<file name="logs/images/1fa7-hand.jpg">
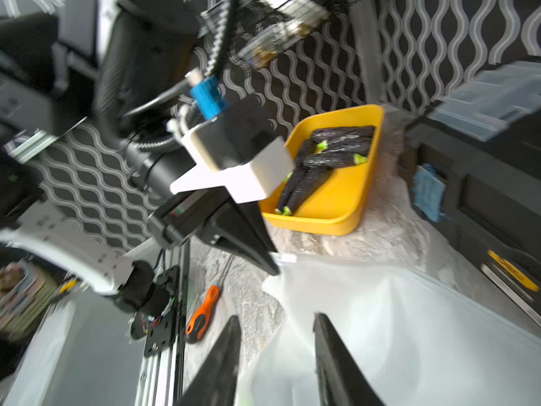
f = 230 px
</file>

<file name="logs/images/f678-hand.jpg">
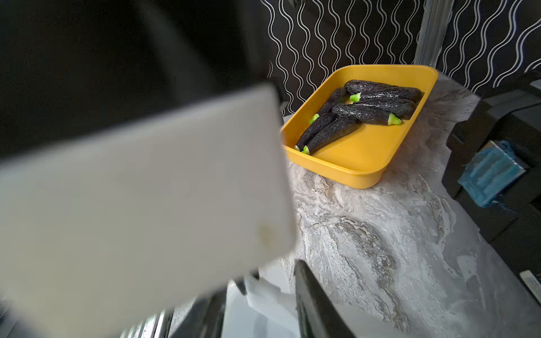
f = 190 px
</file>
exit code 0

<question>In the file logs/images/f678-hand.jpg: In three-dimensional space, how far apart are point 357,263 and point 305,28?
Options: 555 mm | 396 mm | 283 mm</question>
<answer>555 mm</answer>
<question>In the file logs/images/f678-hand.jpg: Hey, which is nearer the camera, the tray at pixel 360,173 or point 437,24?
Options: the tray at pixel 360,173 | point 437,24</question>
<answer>the tray at pixel 360,173</answer>
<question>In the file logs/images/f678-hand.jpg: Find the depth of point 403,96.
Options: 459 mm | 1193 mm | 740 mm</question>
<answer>459 mm</answer>
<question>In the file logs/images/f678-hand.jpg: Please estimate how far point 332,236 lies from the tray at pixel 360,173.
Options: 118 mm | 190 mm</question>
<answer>118 mm</answer>
